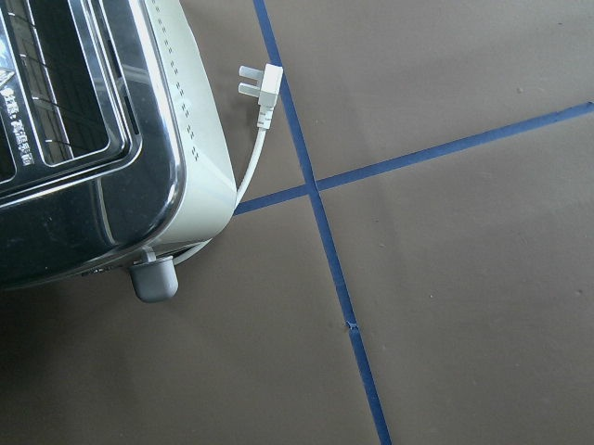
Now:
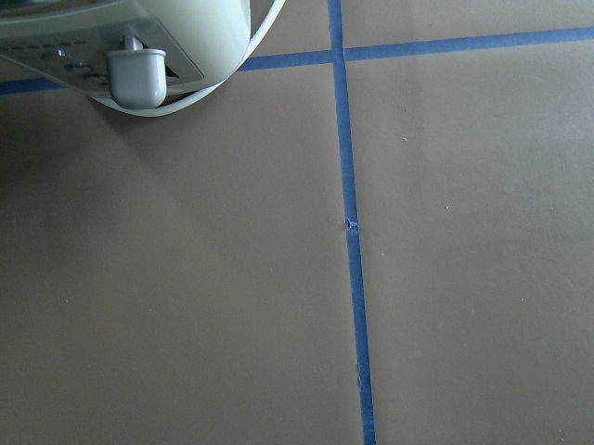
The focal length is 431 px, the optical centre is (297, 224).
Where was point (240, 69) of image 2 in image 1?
[234, 215]
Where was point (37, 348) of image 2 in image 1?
out of view
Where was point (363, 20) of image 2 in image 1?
[327, 155]
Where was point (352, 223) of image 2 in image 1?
[351, 325]
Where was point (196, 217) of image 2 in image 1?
[218, 343]
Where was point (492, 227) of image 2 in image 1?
[475, 306]
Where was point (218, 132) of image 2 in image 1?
[224, 268]
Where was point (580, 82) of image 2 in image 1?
[523, 168]
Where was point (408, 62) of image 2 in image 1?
[372, 181]
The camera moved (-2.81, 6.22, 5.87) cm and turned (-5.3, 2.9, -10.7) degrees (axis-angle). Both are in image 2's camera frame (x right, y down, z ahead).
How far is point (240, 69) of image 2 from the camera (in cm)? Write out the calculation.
Same point in image 1: (234, 215)
Lens distortion: small
With the camera's turn undone = (234, 215) rotated by (5.3, -2.9, 10.7) degrees = (218, 161)
Disparity in y = 161 - 69 = 92 px
Pixels from centre = 161 - 224 = -63 px
Depth = (focal length * move down - pixels from centre * move ahead) / disparity = (431 * 6.22 - (-63) * 5.87) / 92 = (2680.82 - (-369.81)) / 92 = 3050.63 / 92 = 33.2 cm
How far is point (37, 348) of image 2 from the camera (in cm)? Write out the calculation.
Same point in image 1: out of view, so can't triangulate
Depth: about 35.1 cm
